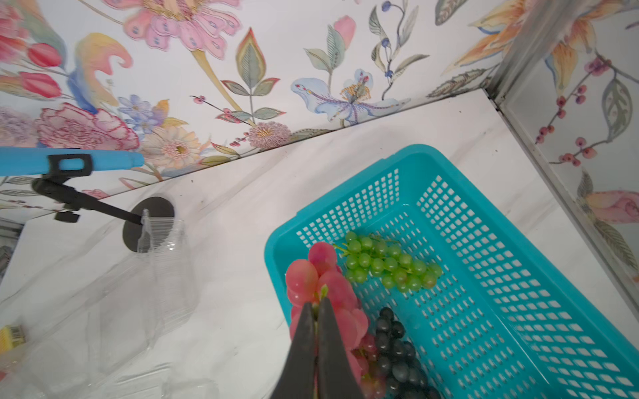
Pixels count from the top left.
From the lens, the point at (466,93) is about 0.442 m away.
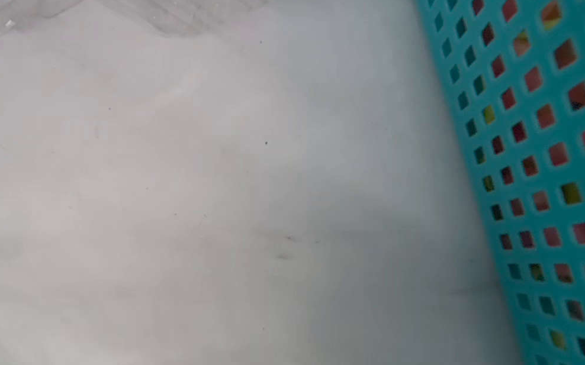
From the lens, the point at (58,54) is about 0.165 m away.
